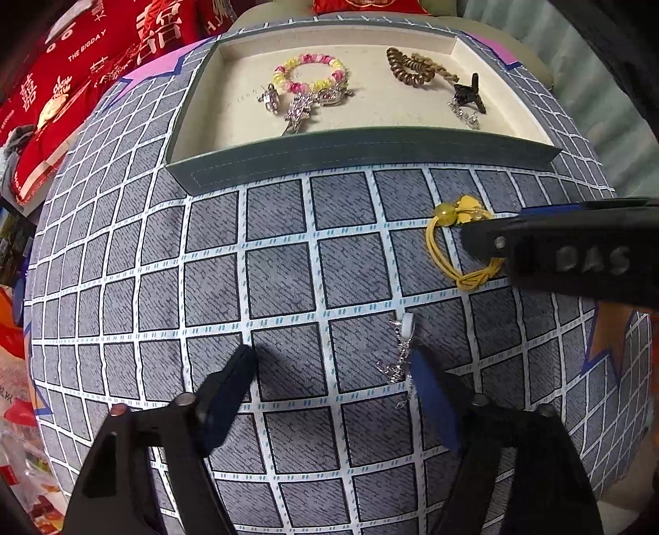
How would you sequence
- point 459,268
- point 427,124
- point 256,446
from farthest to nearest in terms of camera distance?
point 427,124 → point 459,268 → point 256,446

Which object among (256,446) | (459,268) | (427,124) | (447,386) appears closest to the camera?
(447,386)

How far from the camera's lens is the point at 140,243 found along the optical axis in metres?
0.133

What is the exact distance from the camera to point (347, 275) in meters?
0.128

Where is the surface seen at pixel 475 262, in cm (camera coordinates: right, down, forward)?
(8.3, -1.1, 13.1)

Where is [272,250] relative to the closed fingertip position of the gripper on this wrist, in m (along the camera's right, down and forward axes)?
(-0.032, -0.051, 0.000)

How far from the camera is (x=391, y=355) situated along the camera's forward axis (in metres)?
0.118

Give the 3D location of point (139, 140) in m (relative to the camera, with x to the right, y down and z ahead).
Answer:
(-0.182, -0.133, 0.159)

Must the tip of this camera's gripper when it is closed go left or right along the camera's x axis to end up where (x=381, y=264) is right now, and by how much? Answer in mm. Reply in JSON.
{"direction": "right", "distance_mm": 25}

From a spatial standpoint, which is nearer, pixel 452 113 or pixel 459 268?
pixel 459 268

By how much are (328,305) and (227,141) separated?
134 mm

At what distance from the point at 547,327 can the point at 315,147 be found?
0.597 feet

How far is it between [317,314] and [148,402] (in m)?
0.118

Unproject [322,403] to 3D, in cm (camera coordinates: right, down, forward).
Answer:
(-0.5, 5.9, 11.3)

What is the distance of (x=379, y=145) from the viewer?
4.99 inches

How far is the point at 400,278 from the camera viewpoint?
12.8 centimetres

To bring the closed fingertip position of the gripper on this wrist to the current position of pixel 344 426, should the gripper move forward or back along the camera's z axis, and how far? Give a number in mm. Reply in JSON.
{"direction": "back", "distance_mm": 20}

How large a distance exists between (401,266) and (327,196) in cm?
5.7

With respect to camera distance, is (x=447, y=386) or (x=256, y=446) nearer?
(x=447, y=386)

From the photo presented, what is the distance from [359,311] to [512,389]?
4.15 inches

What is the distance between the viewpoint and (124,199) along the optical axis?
14.3cm

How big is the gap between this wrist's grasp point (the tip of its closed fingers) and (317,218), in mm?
70

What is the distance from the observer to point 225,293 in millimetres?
126

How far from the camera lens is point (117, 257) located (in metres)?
0.131

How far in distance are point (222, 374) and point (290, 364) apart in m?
0.040

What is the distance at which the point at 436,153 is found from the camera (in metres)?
0.137
